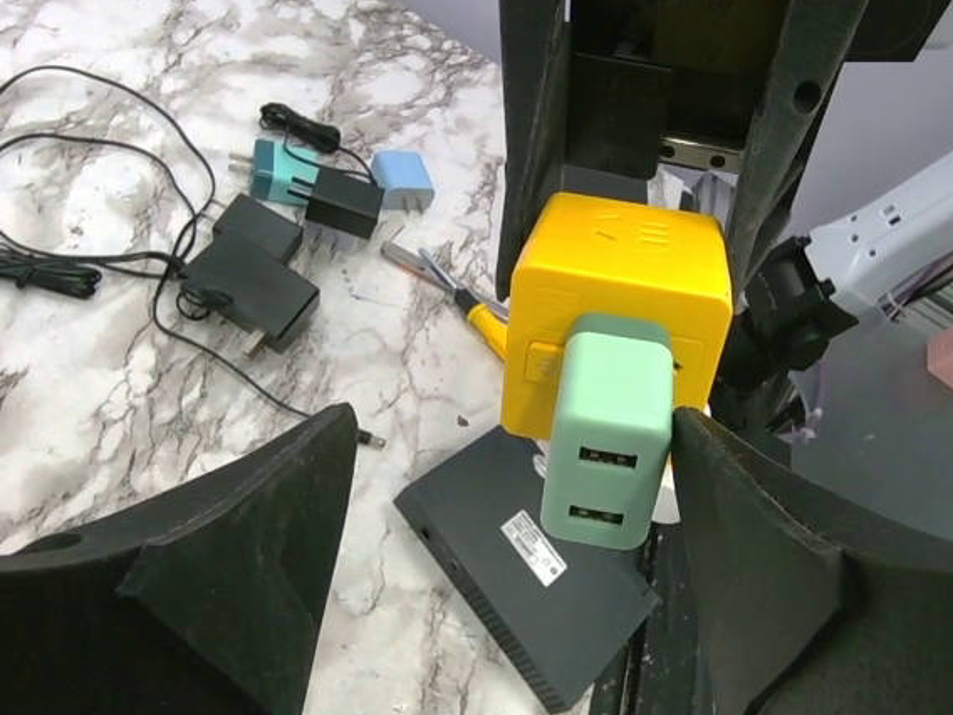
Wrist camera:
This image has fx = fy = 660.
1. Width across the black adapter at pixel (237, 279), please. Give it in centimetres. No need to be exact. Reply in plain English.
Best guess: 5 cm.
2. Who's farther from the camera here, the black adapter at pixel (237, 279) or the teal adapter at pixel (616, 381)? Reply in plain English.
The black adapter, by depth.
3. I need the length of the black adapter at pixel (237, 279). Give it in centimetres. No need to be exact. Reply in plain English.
About 7 cm, I think.
